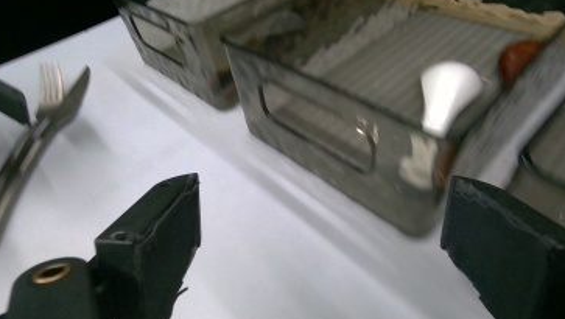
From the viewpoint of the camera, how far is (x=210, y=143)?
26.0 centimetres

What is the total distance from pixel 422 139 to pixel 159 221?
0.10 metres

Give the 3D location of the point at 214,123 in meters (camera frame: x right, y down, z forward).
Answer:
(-0.055, -0.029, 0.277)

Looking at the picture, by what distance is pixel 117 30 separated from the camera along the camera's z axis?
43.7 cm

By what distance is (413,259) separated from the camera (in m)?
0.17

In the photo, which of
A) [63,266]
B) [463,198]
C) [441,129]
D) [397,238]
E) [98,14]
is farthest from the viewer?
[98,14]

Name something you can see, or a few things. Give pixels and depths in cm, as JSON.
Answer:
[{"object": "fork", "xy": [50, 83], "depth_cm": 33.6}]

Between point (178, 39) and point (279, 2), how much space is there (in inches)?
3.25

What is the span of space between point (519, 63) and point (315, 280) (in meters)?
0.22

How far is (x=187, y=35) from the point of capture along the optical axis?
0.24 m

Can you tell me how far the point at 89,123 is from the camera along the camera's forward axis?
304 mm

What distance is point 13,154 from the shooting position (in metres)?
0.28

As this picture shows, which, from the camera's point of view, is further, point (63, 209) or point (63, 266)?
point (63, 209)

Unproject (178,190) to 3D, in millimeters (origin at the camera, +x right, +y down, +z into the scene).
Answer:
(-25, 8, 83)

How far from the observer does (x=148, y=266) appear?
0.213 feet

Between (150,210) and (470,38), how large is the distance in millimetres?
331

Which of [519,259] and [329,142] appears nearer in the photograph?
[519,259]

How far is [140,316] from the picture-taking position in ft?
0.21
